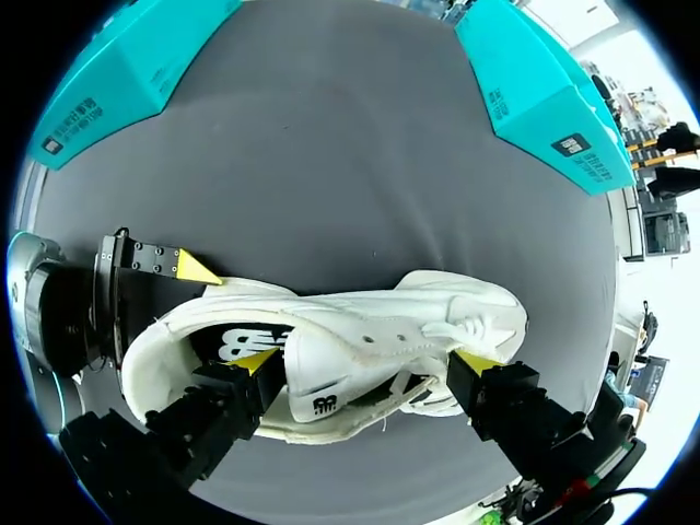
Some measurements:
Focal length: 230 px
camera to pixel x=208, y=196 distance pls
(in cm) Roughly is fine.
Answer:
16 centimetres
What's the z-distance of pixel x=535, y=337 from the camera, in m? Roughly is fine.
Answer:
0.25 metres
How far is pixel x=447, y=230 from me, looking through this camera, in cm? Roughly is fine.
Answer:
21 centimetres
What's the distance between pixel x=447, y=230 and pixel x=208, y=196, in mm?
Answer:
221 millimetres
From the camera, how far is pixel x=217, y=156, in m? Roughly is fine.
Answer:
0.16 metres
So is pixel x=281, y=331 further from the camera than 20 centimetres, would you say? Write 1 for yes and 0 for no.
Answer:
0
